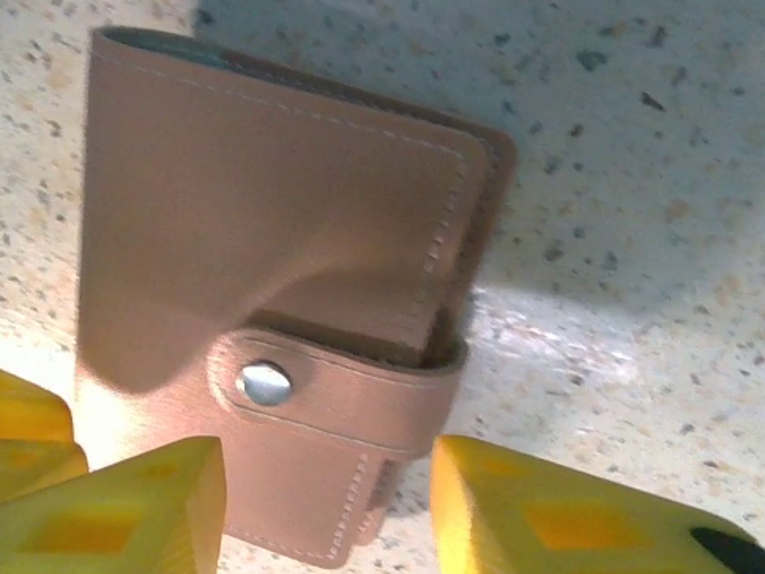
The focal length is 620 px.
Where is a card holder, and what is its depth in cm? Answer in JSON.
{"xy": [268, 216], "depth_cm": 10.7}
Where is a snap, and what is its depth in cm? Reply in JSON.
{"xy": [265, 382], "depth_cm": 11.4}
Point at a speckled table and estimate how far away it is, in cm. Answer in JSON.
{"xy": [694, 43], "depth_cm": 9.5}
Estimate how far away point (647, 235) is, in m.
0.108
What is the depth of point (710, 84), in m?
0.097
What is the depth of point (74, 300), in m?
0.155
